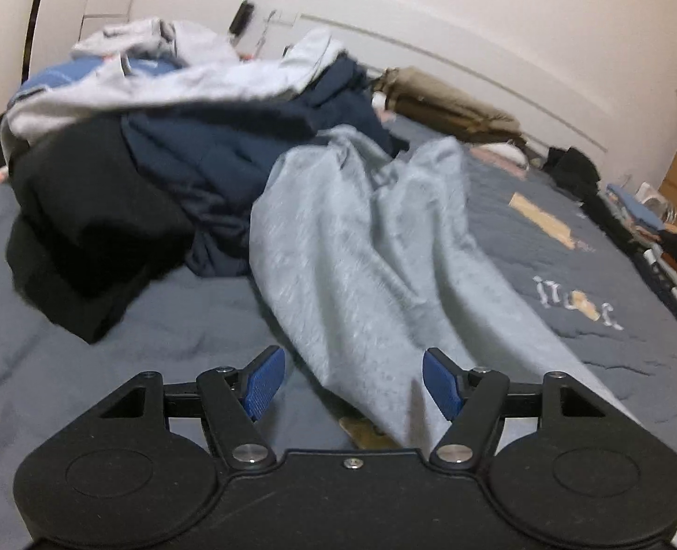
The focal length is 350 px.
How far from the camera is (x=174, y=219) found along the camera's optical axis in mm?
221

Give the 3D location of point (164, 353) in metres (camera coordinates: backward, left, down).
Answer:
(-0.183, 0.102, 0.046)

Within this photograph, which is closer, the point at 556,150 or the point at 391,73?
the point at 391,73

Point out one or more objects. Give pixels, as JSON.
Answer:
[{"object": "light grey garment", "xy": [367, 264]}]

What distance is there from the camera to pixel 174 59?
67.2cm

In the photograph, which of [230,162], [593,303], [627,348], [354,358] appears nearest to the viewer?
[354,358]

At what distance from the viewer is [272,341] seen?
218mm

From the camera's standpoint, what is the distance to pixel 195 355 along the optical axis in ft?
0.624

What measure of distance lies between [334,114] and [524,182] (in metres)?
0.912

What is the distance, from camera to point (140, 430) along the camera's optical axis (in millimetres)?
61

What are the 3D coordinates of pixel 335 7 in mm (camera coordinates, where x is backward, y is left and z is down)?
(-1263, 28, -1235)

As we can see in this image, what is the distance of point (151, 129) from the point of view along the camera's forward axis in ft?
0.773

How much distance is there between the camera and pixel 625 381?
12.01 inches

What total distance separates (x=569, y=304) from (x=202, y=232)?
0.455 metres

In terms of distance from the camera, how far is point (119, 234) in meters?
0.174

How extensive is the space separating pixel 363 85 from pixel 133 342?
16.55 inches

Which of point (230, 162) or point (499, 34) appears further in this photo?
point (499, 34)

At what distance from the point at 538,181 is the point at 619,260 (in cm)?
54.5
